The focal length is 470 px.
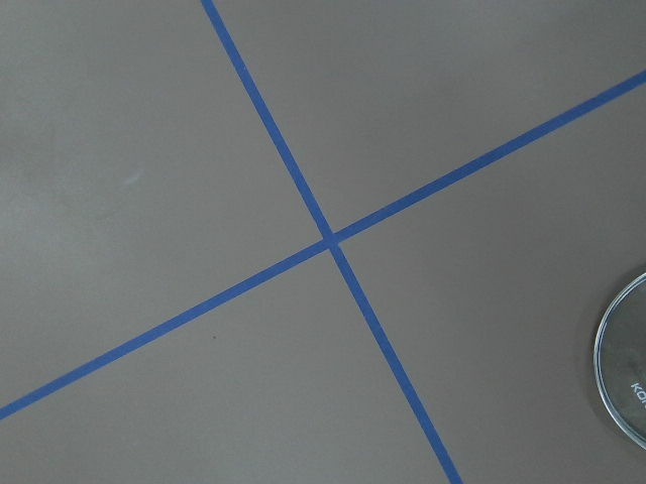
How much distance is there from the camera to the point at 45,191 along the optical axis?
466mm

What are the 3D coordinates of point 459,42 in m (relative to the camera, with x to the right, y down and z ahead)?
(0.126, -0.186, 0.432)

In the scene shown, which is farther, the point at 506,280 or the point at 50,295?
the point at 50,295

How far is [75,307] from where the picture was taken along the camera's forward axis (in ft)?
1.506

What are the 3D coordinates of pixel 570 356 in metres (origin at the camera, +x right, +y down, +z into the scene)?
(0.219, 0.100, 0.414)

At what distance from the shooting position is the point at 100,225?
0.459 meters

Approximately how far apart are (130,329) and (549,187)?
41.3cm

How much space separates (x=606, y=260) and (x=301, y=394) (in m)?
0.299

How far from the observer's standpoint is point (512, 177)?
0.424 metres

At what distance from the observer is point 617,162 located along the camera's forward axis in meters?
0.416

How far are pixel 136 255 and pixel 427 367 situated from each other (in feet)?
0.968

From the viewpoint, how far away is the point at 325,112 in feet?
1.449

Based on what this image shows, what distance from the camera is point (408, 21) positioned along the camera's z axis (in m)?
0.437

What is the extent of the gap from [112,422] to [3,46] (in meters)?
0.395

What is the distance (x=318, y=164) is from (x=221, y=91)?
4.69 inches

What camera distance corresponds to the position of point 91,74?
0.465m

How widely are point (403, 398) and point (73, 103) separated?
0.430 meters

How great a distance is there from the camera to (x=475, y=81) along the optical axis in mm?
429

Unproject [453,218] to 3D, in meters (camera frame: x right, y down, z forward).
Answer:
(0.119, -0.023, 0.428)
